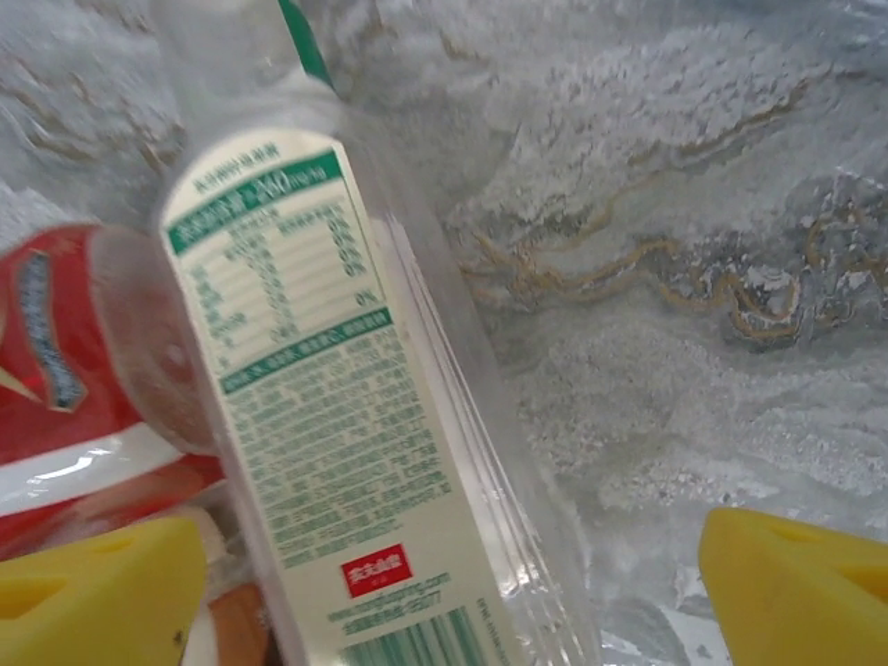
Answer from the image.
you're the gripper. is the white-label bottle located at (348,458) less than 2 in from your fingertips? -> yes
